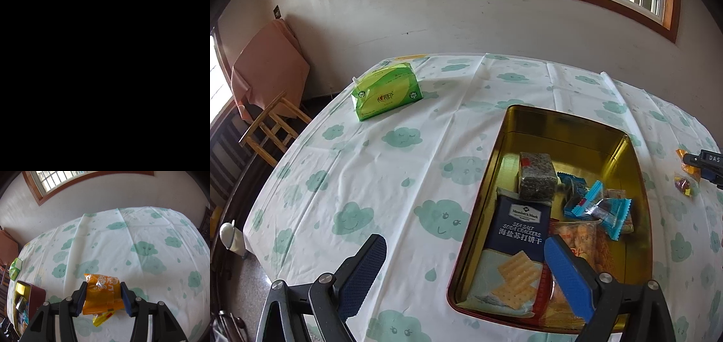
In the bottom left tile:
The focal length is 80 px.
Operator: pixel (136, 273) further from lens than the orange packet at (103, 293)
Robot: Yes
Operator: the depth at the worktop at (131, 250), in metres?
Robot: The camera is 0.169 metres from the worktop at (131, 250).
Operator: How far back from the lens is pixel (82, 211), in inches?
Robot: Around 33.1 inches.
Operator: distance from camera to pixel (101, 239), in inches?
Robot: Roughly 7.9 inches from the viewpoint.
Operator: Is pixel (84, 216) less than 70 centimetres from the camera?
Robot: Yes
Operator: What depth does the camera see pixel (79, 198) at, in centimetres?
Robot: 69.3 centimetres.
